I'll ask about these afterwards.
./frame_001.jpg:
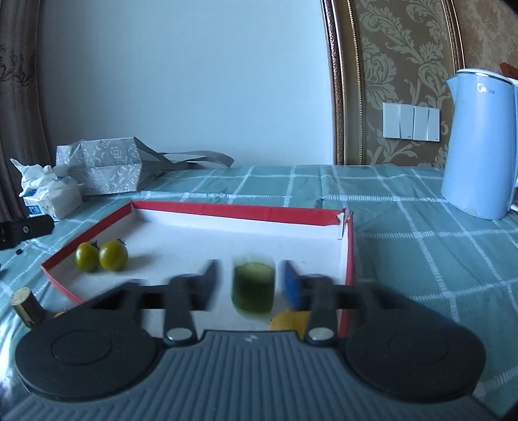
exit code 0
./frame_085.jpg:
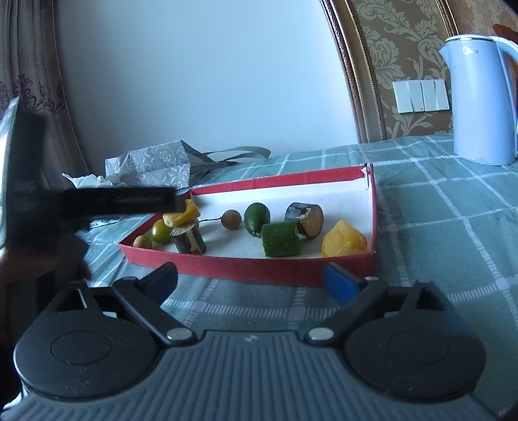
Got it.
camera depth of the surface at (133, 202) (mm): 144
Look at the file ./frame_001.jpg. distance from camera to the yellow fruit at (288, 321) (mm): 137
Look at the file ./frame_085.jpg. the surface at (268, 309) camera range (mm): 180
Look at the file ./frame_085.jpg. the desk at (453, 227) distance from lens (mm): 182
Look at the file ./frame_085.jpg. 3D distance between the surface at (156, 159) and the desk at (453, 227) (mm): 602
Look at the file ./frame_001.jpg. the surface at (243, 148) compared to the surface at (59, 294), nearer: surface at (59, 294)
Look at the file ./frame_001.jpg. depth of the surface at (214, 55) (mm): 591
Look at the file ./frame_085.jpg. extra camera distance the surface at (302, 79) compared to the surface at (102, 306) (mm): 567
